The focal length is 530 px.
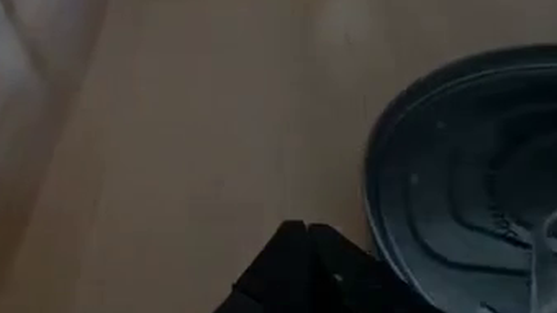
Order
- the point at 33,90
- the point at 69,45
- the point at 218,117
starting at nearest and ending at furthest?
the point at 218,117 < the point at 33,90 < the point at 69,45

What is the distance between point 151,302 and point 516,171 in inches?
3.39

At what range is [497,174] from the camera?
0.117 meters

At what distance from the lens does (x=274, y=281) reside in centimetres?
7.7

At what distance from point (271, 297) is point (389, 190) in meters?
0.049

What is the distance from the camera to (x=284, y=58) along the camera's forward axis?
187 millimetres

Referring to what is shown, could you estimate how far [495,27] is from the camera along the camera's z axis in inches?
7.45

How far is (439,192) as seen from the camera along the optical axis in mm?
115

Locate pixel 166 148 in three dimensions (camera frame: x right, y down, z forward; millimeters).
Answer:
(-33, -2, 157)

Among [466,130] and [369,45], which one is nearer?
[466,130]

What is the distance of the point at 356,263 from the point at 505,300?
36 mm

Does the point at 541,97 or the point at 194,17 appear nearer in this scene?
the point at 541,97

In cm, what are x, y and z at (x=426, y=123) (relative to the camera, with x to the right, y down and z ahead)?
(3.3, -0.7, 12.0)

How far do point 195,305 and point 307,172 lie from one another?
0.047 metres

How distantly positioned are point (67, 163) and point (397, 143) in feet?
0.318

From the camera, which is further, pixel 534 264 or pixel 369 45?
pixel 369 45

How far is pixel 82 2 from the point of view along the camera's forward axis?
23.7 cm

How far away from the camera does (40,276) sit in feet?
0.416

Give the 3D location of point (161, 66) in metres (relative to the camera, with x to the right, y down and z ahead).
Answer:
(-0.042, -0.033, 0.191)

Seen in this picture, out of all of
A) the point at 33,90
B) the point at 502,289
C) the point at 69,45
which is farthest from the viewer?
the point at 69,45

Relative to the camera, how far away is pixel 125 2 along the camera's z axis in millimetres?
233

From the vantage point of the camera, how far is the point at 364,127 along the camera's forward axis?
6.14 inches
